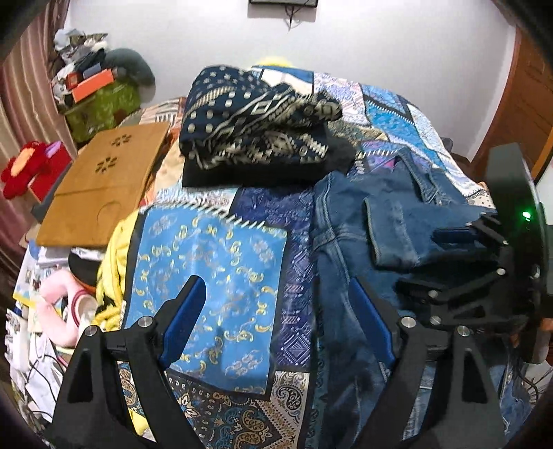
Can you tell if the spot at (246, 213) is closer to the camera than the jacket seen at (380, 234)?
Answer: no
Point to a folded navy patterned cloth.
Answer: (255, 118)
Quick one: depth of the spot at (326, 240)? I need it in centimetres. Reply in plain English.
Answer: The depth of the spot at (326, 240) is 21.9 cm.
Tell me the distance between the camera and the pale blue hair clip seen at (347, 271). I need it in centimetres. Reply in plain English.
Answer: I don't see any pale blue hair clip in this image.
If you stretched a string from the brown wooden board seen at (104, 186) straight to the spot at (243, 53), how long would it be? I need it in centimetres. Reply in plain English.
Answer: As the crow flies, the brown wooden board seen at (104, 186) to the spot at (243, 53) is 118.0 cm.
